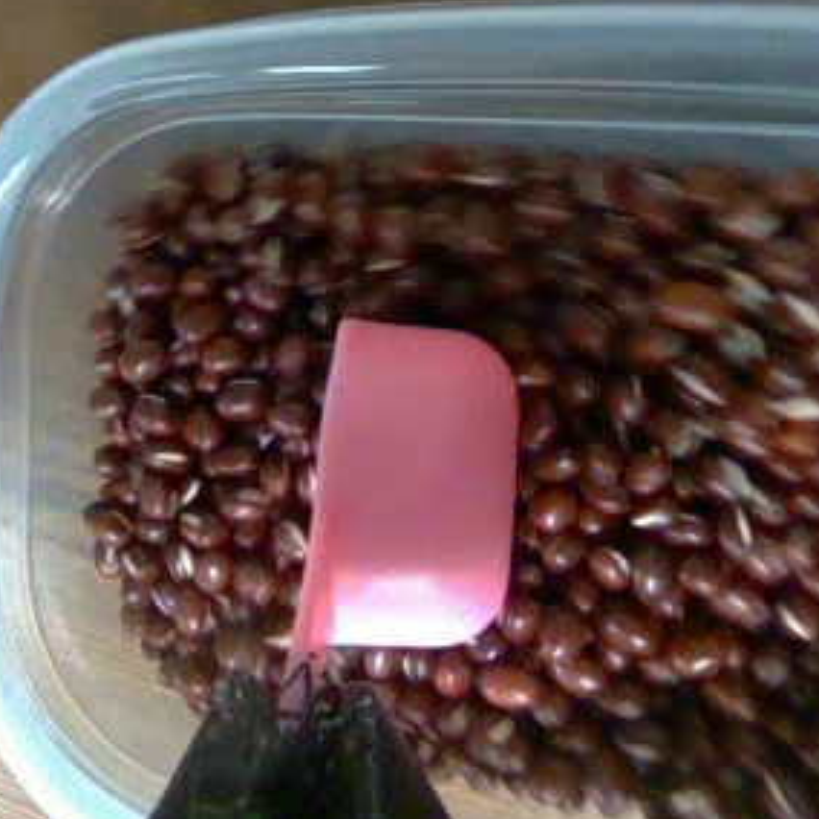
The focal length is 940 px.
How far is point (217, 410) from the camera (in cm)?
14.0
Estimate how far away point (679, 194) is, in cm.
11.6
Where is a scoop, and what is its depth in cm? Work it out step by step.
Position in the image: (405, 575)
Edge pixels: (395, 644), (437, 330)
Span in pixels = √((437 − 395)² + (644 − 330)²) = 317 px
Actual span ≈ 4.1 cm
Depth = focal length × actual span / span in pixels = 940 × 4.1 / 317 = 12.2 cm
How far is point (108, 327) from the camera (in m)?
0.145
